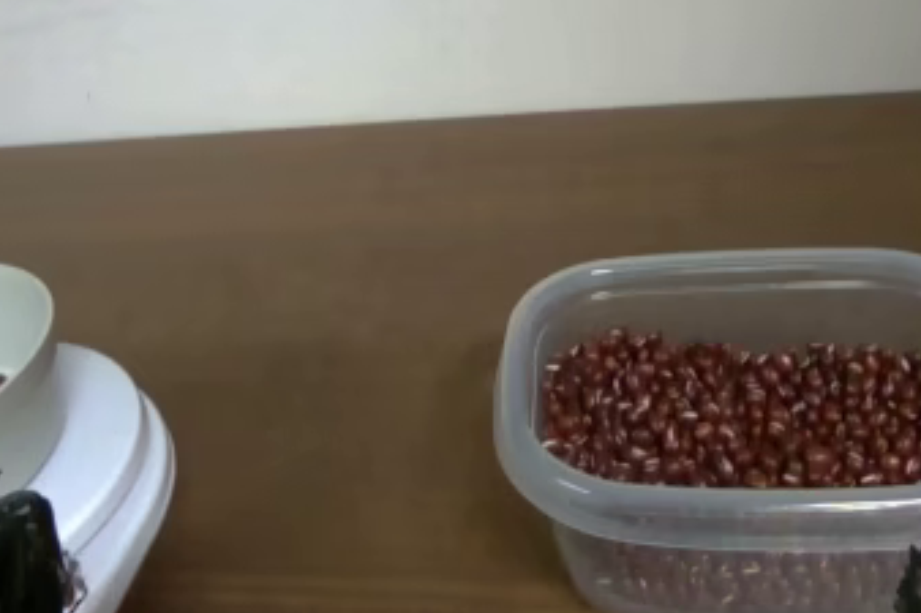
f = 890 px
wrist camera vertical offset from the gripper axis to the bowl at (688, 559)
down by 0.113m
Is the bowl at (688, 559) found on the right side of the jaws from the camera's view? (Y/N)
Y
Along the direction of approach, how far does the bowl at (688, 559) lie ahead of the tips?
about 0.110m
